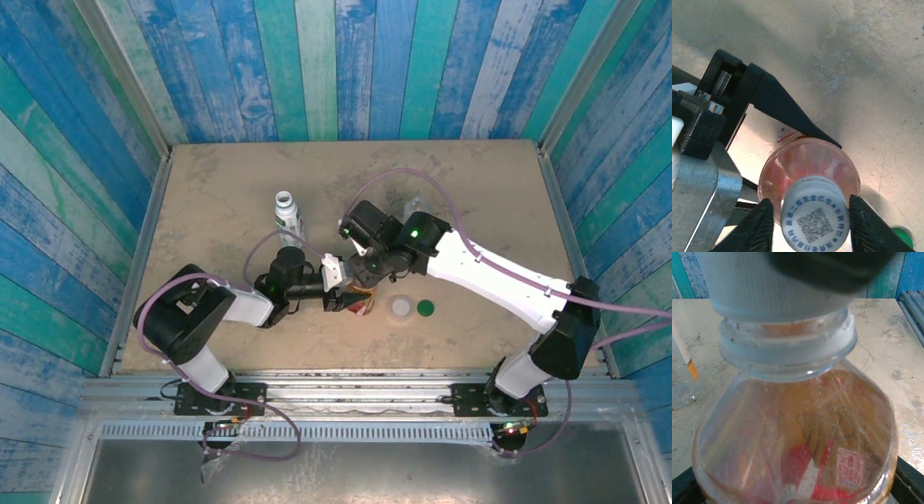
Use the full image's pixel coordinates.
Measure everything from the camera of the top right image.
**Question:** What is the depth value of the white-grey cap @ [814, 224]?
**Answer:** about 0.091 meters

